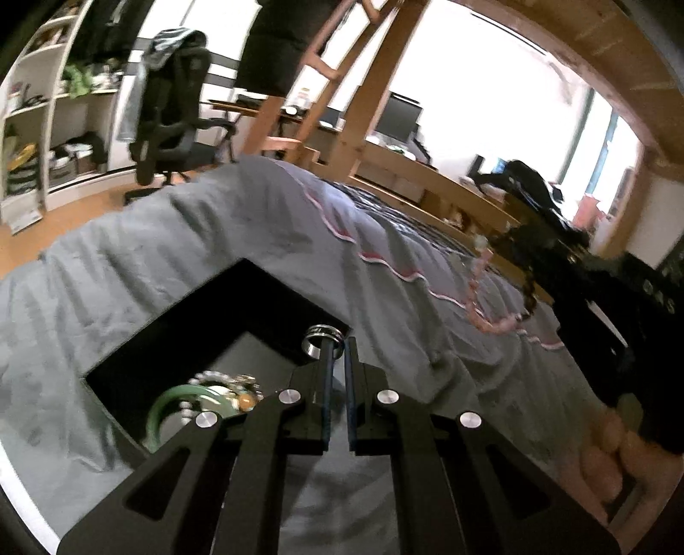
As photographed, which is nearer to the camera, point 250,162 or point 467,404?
point 467,404

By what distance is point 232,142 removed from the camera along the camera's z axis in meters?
1.96

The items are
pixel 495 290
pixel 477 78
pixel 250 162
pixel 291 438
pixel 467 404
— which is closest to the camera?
pixel 291 438

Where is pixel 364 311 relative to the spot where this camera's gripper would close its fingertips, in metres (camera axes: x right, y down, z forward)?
(0.031, -0.002, 0.191)

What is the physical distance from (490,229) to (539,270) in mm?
873

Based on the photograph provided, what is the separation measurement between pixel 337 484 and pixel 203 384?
131 millimetres

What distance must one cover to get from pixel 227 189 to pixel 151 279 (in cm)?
13.0

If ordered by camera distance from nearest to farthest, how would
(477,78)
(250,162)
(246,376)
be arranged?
(246,376)
(250,162)
(477,78)

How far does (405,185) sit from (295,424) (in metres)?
1.96

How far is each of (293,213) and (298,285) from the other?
0.10m

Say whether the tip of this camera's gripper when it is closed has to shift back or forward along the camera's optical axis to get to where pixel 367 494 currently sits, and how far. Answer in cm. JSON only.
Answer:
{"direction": "forward", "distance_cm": 2.6}

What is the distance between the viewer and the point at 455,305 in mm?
409

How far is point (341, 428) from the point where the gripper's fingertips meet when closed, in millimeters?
114

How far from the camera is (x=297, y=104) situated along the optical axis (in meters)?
1.80

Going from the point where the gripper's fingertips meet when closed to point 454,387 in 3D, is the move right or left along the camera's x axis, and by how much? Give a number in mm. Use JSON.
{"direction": "right", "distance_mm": 116}

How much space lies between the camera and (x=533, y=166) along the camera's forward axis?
4.638 ft

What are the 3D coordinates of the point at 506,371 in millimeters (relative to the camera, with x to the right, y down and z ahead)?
(247, 129, 319)

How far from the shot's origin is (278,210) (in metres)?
0.31

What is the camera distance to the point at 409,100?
1.50m

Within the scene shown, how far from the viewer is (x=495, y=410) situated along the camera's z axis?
0.873 feet

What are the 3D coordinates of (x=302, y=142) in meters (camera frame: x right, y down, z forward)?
(-0.127, -0.478, 0.794)

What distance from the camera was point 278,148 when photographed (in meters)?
0.69

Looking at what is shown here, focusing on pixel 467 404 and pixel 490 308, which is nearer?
pixel 467 404

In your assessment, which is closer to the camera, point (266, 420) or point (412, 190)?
point (266, 420)

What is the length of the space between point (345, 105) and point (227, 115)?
0.99 metres

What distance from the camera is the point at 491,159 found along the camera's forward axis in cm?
156.2

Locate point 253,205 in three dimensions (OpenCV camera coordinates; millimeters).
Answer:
(-100, -92, 285)
